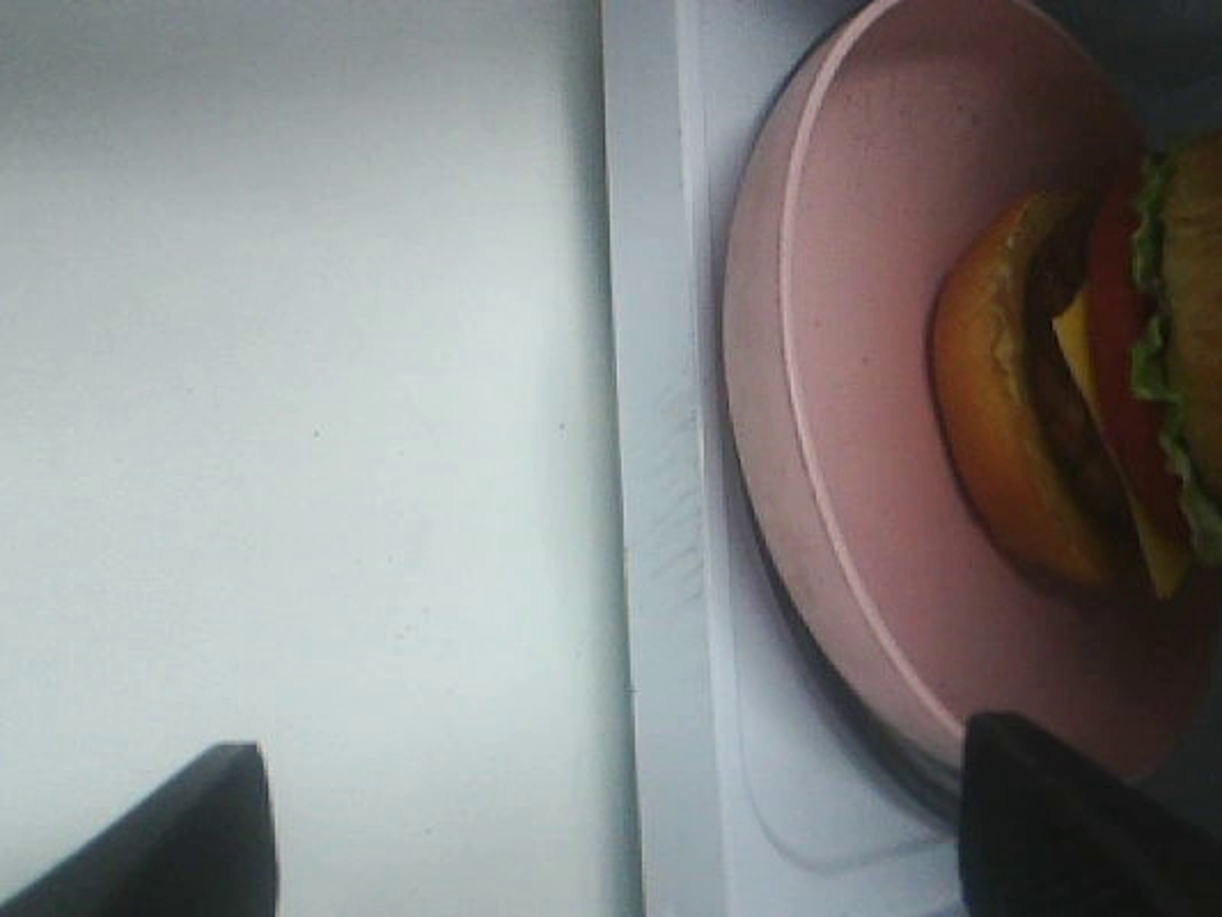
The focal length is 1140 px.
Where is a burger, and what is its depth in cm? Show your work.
Position in the image: (1138, 333)
Endpoints: (1134, 163), (1134, 583)
Size in pixels = 583 - 163 = 420 px
Real size: about 10.4 cm
Distance = focal length * real size / size in pixels = 1140 * 10.4 / 420 = 28.2 cm
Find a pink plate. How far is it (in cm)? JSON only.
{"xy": [938, 108], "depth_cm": 30.3}
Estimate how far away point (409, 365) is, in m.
0.266
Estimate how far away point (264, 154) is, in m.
0.248
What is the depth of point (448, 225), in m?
0.276
